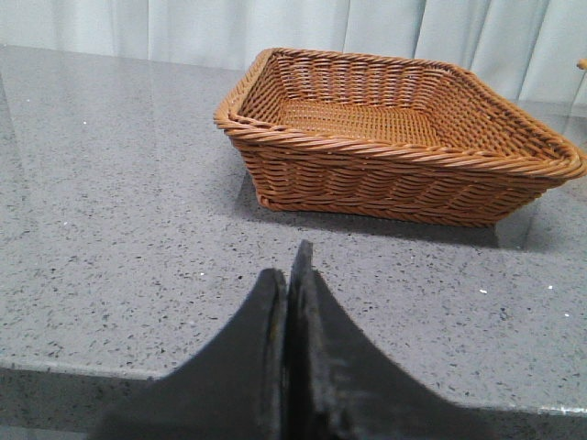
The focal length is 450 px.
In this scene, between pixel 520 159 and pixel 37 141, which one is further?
pixel 37 141

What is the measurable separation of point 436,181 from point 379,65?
1.061 feet

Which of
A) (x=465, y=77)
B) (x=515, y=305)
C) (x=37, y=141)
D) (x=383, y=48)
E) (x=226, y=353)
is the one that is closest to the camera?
(x=226, y=353)

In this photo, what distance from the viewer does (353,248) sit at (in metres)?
0.29

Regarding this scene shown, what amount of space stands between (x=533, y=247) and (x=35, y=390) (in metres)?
0.30

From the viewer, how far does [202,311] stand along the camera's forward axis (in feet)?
0.73

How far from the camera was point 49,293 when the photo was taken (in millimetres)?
223

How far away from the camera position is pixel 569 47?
2.365 ft

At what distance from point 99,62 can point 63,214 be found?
0.49 m

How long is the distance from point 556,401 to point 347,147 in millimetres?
158

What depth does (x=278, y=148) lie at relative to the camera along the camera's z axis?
272mm

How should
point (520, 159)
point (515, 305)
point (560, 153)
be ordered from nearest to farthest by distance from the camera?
point (515, 305)
point (520, 159)
point (560, 153)

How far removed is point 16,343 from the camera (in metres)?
0.19

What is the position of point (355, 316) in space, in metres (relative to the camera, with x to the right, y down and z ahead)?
(0.031, 0.059, 0.228)

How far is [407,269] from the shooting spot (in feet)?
0.89

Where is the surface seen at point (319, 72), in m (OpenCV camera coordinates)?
(0.032, -0.160, 0.567)

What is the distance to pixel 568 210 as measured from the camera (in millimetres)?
372

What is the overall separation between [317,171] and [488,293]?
0.402 feet

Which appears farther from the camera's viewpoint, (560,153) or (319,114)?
(319,114)

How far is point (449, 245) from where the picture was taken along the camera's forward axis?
0.991 feet

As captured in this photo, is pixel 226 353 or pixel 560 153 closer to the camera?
pixel 226 353

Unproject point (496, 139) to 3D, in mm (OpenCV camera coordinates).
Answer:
(173, -51, 387)

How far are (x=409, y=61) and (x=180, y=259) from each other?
1.388ft
